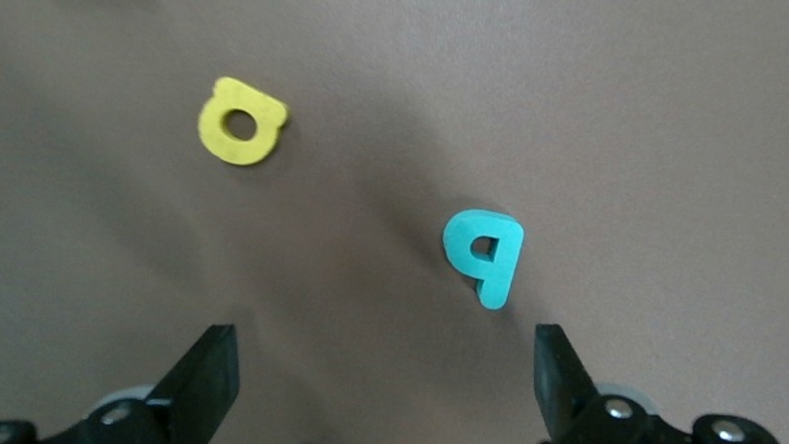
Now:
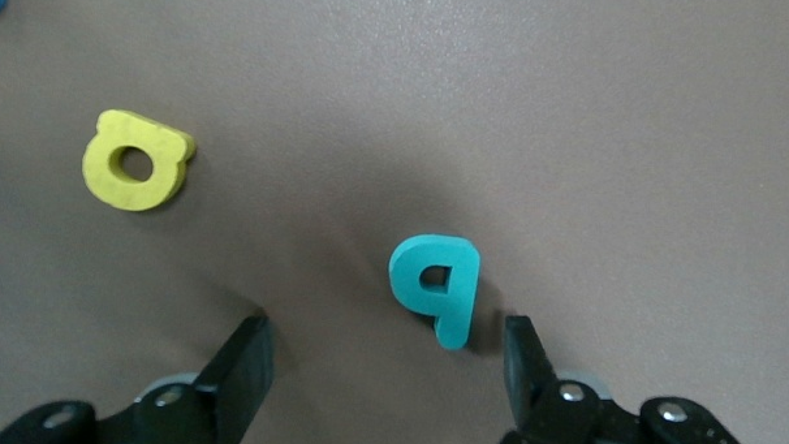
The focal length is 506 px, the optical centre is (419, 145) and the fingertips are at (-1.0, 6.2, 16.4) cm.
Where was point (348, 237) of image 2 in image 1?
[412, 204]
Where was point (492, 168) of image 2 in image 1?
[541, 158]
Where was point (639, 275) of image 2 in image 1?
[657, 263]
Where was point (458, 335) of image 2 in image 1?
[498, 298]
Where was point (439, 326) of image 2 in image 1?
[482, 288]
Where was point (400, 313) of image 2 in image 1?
[451, 273]
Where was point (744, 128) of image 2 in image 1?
[764, 144]
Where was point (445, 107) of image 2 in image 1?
[506, 101]
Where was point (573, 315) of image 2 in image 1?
[596, 292]
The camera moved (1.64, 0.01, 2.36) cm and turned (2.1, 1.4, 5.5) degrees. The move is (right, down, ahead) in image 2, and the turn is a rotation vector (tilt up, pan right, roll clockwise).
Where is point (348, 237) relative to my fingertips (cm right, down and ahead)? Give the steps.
In image 1: (412, 204)
Lens distortion: small
With the camera's turn undone = (412, 204) rotated by (-2.1, -1.4, -5.5) degrees = (406, 224)
Parallax in x = 406 - 348 = 58 px
Pixels from centre = 406 - 419 = -13 px
Depth = (focal length * move right - pixels from centre * move ahead) / parallax = (506 * 1.64 - (-13) * 2.36) / 58 = (829.84 - (-30.68)) / 58 = 860.52 / 58 = 14.8 cm
Right of the camera = (x - centre x) * depth / focal length = (348 - 419) * 14.8 / 506 = -2.1 cm
Down from the camera = (y - centre y) * depth / focal length = (237 - 145) * 14.8 / 506 = 2.7 cm
Offset = (right, down, depth) - fingertips = (-2.1, 2.7, 14.8) - (-1.0, 6.2, 16.4) = (-1.1, -3.5, -1.6) cm
If I closed now, would that point be between the fingertips? no
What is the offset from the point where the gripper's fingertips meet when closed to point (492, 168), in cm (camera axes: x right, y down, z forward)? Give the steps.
In image 1: (541, 158)
Lens distortion: small
With the camera's turn undone = (541, 158) rotated by (-2.1, -1.4, -5.5) degrees = (530, 165)
Parallax in x = 530 - 492 = 38 px
Pixels from centre = 530 - 419 = 111 px
Depth = (focal length * move right - pixels from centre * move ahead) / parallax = (506 * 1.64 - 111 * 2.36) / 38 = (829.84 - 261.96) / 38 = 567.88 / 38 = 14.9 cm
Right of the camera = (x - centre x) * depth / focal length = (492 - 419) * 14.9 / 506 = 2.1 cm
Down from the camera = (y - centre y) * depth / focal length = (168 - 145) * 14.9 / 506 = 0.7 cm
Offset = (right, down, depth) - fingertips = (2.1, 0.7, 14.9) - (-1.0, 6.2, 16.4) = (3.1, -5.5, -1.5) cm
If I closed now, would that point be between the fingertips? no
